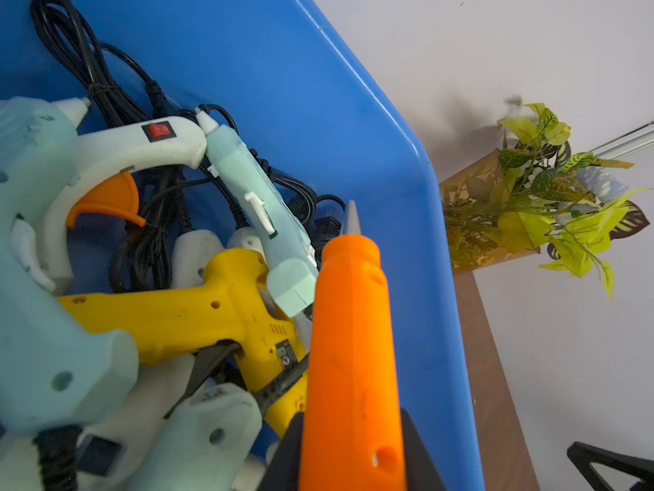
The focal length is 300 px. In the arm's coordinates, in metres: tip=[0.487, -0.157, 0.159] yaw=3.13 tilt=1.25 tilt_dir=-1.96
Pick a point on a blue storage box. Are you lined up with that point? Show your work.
Blue storage box: pixel (221, 25)
Going straight down, the gripper lands at: (248, 428)
Error right in the picture ≈ -0.071 m
Error up in the picture ≈ 0.225 m
Picture right, in the arm's axes = (cos(yaw), sin(yaw)) = (cos(3.13), sin(3.13)) = (-1.000, 0.012)
Picture up, in the arm's axes = (-sin(yaw), cos(yaw)) = (-0.012, -1.000)
Move = error right × picture right + error up × picture up = -0.071 × (-1.000, 0.012) + 0.225 × (-0.012, -1.000) = (0.068, -0.226) m
Goal = tip + move = (0.487, -0.157) + (0.068, -0.226) = (0.555, -0.383) m
Distance to move = √(0.068² + (-0.226)²) = 0.236 m
Lined up (within 0.02 m)? 0.236 ≥ 0.02, so no
